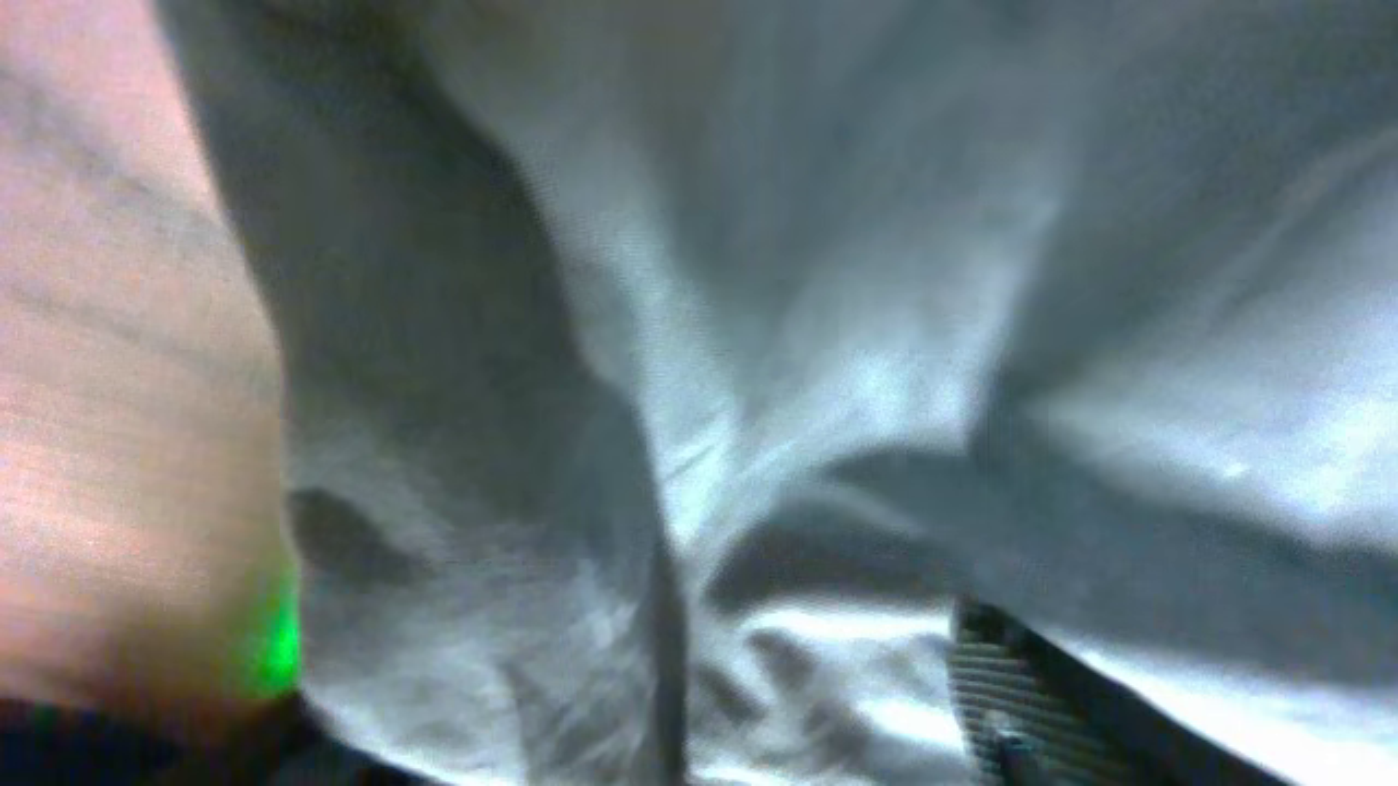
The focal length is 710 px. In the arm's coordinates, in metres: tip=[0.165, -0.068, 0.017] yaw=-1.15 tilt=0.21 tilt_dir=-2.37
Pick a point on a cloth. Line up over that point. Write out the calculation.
Cloth: at (833, 315)
Spot straight below the gripper: (683, 446)
Offset right in the picture ≈ 0.023 m
Offset up in the picture ≈ 0.027 m
Picture right, in the arm's axes = (cos(yaw), sin(yaw)) = (cos(-1.15), sin(-1.15)) = (0.408, -0.913)
Picture up, in the arm's axes = (-sin(yaw), cos(yaw)) = (0.913, 0.408)
Move = offset right × picture right + offset up × picture up = 0.023 × (0.408, -0.913) + 0.027 × (0.913, 0.408) = (0.034, -0.010) m
Target = tip + move = (0.165, -0.068) + (0.034, -0.010) = (0.199, -0.078) m
Length of the move = √(0.034² + (-0.010)²) = 0.035 m
Lined up before moving (within 0.02 m)? 0.035 ≥ 0.02, so no
